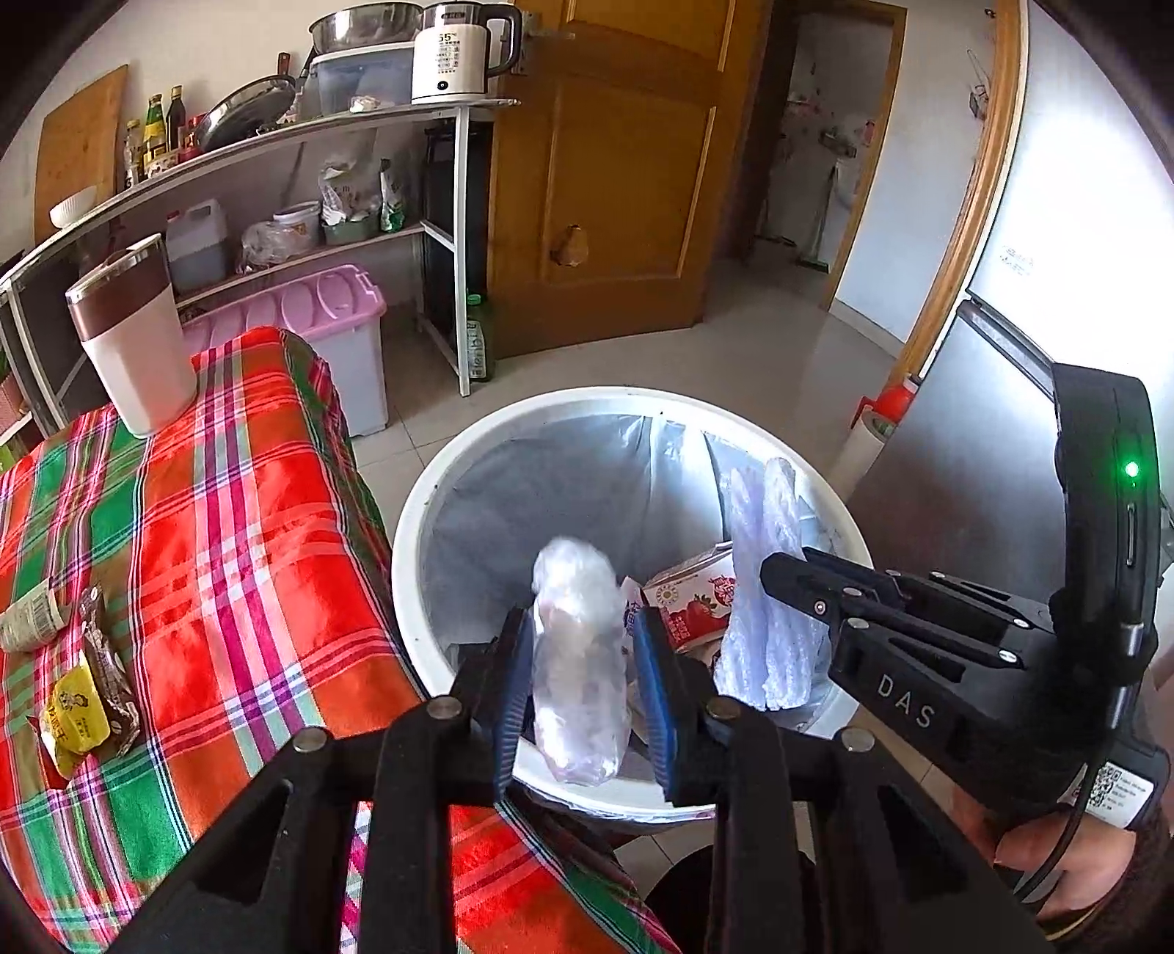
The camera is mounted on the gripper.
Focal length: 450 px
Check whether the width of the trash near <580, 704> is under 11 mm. no
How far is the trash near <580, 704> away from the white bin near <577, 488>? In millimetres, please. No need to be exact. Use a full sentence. The direct distance between the trash near <580, 704> and the white bin near <577, 488> works out to 206 mm.
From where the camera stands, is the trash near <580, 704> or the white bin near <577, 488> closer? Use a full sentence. Of the two, the trash near <580, 704> and the white bin near <577, 488>, the one nearest the camera is the trash.
